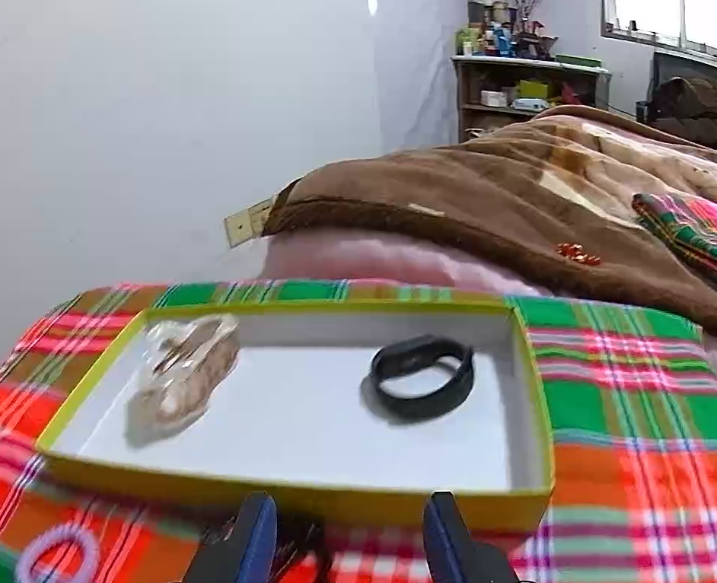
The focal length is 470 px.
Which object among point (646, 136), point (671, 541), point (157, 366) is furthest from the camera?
point (646, 136)

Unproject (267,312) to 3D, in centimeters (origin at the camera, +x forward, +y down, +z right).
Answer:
(33.0, 1.4, -6.4)

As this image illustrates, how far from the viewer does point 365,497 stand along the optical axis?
0.183 m

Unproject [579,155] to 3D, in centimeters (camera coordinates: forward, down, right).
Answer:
(78.4, -27.0, 40.5)

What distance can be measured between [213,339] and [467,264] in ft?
0.930

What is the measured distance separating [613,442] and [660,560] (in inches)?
3.09

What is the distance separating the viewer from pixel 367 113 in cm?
167.1

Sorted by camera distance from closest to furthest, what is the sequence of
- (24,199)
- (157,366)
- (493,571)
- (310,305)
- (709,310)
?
(493,571) → (157,366) → (310,305) → (709,310) → (24,199)

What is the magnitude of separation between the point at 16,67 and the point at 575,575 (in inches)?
43.40

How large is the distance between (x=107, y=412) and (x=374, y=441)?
188 mm

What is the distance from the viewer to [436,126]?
2.123 meters

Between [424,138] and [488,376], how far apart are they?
1931 mm

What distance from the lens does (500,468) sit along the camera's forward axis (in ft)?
0.724

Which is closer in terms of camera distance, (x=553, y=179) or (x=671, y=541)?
(x=671, y=541)

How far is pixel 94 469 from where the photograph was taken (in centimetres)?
20.8

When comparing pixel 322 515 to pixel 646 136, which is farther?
pixel 646 136

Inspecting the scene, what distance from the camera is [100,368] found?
28.6cm

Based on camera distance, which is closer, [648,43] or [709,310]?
[709,310]

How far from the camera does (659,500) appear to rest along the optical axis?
0.188 m

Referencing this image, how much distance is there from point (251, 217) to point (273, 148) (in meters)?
0.221

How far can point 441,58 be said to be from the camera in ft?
6.646

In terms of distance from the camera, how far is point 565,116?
141.8 cm

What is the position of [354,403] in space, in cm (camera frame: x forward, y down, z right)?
(27.2, 6.6, -0.2)
